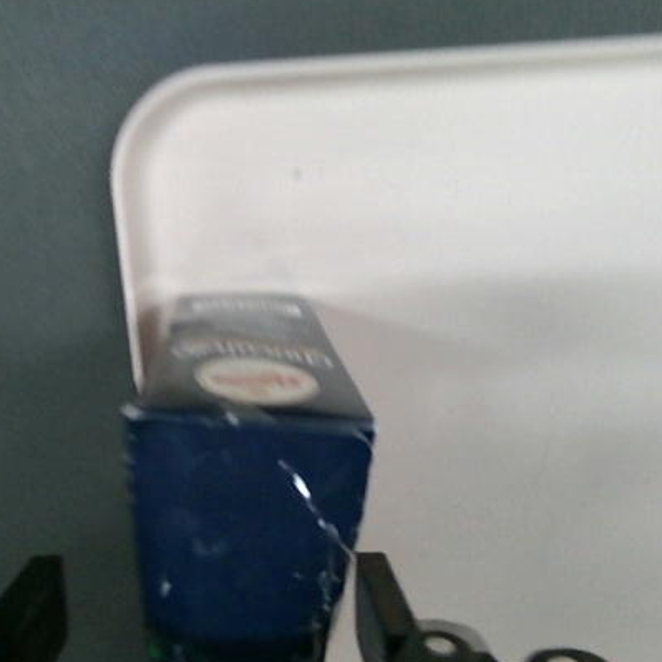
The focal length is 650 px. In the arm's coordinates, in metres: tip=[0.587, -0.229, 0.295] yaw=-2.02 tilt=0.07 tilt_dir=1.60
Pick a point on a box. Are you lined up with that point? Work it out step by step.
Box: pixel (246, 452)
Where the gripper would land: (202, 566)
Offset right in the image ≈ 0.014 m
Offset up in the image ≈ 0.045 m
Image right, in the arm's axes = (cos(yaw), sin(yaw)) = (cos(-2.02), sin(-2.02)) = (-0.434, -0.901)
Image up, in the arm's axes = (-sin(yaw), cos(yaw)) = (0.901, -0.434)
Move = offset right · image right + offset up · image up = 0.014 · (-0.434, -0.901) + 0.045 · (0.901, -0.434) = (0.034, -0.032) m
Goal = tip + move = (0.587, -0.229) + (0.034, -0.032) = (0.621, -0.261) m
Distance to move = √(0.034² + (-0.032)²) = 0.047 m
Lined up (within 0.02 m)? 0.047 ≥ 0.02, so no
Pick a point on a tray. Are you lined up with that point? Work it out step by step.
Tray: pixel (545, 286)
Where the gripper would land: (202, 566)
Offset right in the image ≈ 0.103 m
Offset up in the image ≈ 0.065 m
Image right, in the arm's axes = (cos(yaw), sin(yaw)) = (cos(-2.02), sin(-2.02)) = (-0.434, -0.901)
Image up, in the arm's axes = (-sin(yaw), cos(yaw)) = (0.901, -0.434)
Move = offset right · image right + offset up · image up = 0.103 · (-0.434, -0.901) + 0.065 · (0.901, -0.434) = (0.014, -0.121) m
Goal = tip + move = (0.587, -0.229) + (0.014, -0.121) = (0.601, -0.350) m
Distance to move = √(0.014² + (-0.121)²) = 0.122 m
Lined up (within 0.02 m)? 0.122 ≥ 0.02, so no
